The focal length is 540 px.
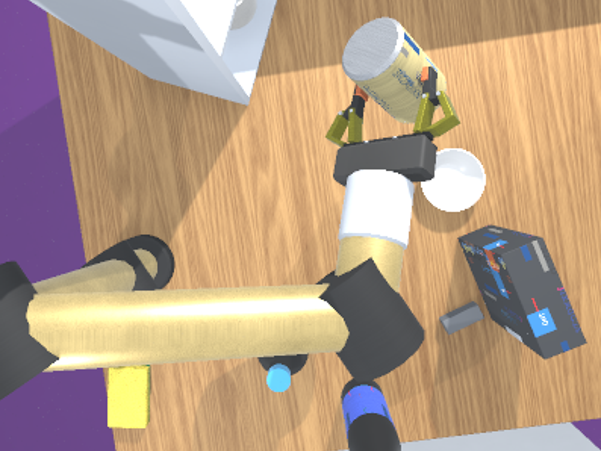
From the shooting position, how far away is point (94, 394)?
6.089 feet

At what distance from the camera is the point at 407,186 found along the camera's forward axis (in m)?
0.536

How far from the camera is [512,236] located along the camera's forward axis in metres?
0.824

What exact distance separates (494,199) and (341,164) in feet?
1.590

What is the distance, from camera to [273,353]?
48.5 cm

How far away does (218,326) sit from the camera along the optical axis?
1.503 feet

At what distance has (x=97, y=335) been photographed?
0.432 meters

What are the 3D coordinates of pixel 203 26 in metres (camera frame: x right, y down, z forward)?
(-0.114, -0.234, 0.621)

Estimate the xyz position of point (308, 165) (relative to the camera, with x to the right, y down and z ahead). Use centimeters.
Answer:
(1.3, -10.8, 96.3)

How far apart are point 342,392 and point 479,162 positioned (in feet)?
1.536

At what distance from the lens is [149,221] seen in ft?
3.200

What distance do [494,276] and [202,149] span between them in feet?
1.749

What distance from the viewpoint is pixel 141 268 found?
2.737ft
